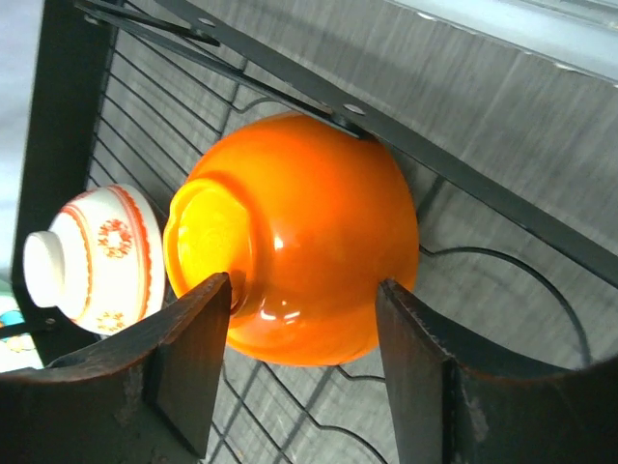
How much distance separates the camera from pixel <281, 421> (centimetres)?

22.1cm

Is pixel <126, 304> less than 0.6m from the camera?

yes

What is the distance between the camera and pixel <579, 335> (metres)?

0.147m

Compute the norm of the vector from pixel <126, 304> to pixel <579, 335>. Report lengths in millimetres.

248mm

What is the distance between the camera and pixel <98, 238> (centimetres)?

26.3cm

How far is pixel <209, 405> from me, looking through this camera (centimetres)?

11.9cm

